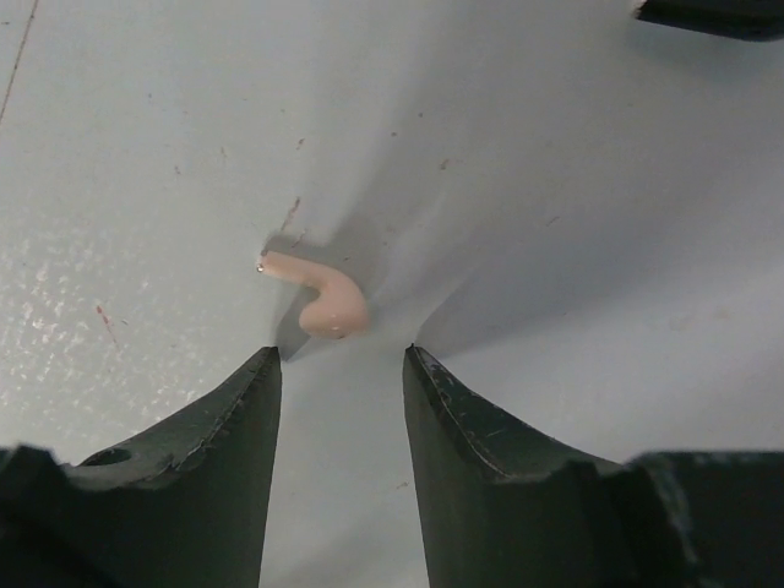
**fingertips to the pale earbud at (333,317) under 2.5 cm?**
yep

